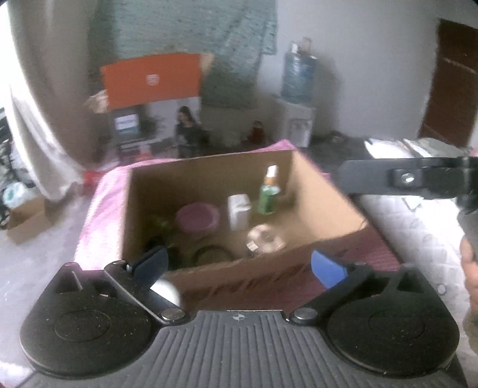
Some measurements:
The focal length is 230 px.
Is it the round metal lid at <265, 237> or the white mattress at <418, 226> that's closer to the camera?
the round metal lid
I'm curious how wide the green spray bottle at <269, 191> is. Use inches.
1.3 in
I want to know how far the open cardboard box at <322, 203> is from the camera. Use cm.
34.2 cm
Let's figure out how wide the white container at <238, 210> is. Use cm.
3.8 cm
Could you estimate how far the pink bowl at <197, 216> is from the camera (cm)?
37.9 cm
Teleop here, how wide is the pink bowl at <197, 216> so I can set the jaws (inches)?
2.9 in
